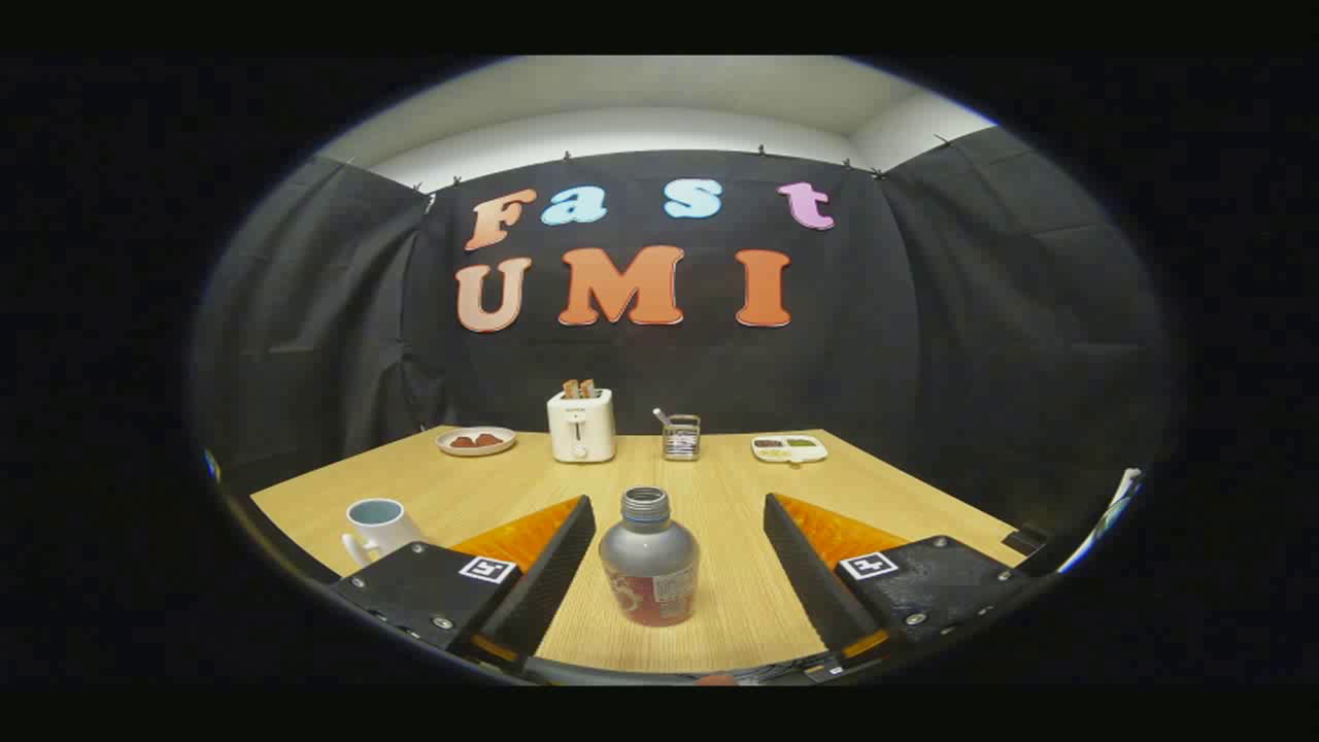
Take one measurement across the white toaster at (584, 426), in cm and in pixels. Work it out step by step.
Actual size ≈ 15.1 cm
Endpoints: (549, 429), (614, 424)
Size in pixels = √((614 − 549)² + (429 − 424)²) = 65 px
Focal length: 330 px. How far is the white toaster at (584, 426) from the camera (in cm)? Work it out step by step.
Distance from the camera = focal length × actual size ÷ size in pixels = 330 × 15.1 ÷ 65 = 76.7 cm
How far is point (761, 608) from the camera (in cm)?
24.7
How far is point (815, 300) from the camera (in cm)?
96.9
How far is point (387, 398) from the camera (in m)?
0.893
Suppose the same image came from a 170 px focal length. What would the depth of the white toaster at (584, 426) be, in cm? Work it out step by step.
Distance from the camera = focal length × actual size ÷ size in pixels = 170 × 15.1 ÷ 65 = 39.5 cm
